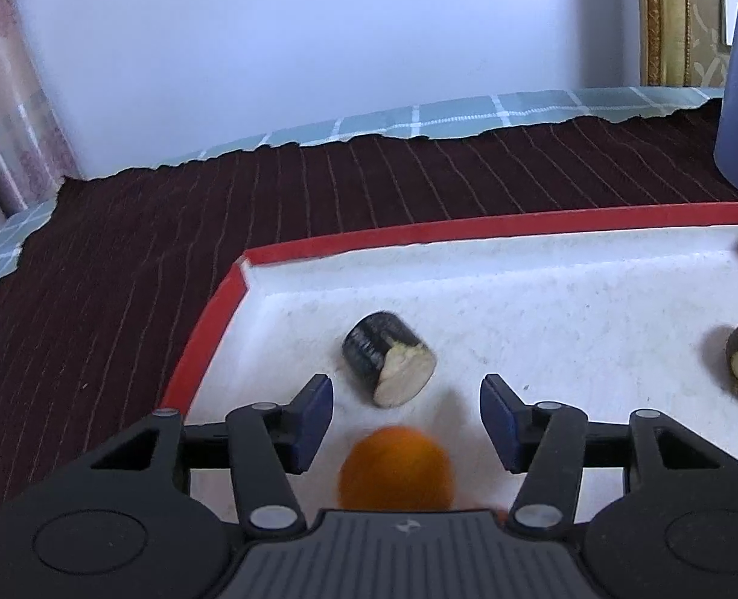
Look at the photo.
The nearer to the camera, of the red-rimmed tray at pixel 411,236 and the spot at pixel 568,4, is the red-rimmed tray at pixel 411,236.
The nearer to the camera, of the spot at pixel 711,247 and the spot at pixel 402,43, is the spot at pixel 711,247.
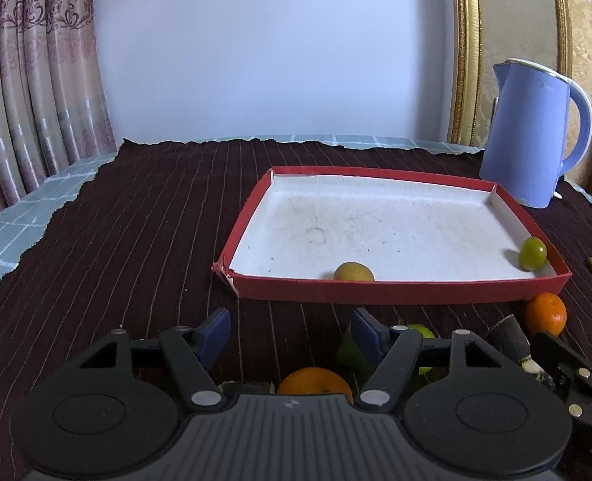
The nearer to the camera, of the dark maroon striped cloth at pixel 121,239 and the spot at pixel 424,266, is the spot at pixel 424,266.
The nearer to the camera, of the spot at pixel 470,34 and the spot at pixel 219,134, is the spot at pixel 470,34.
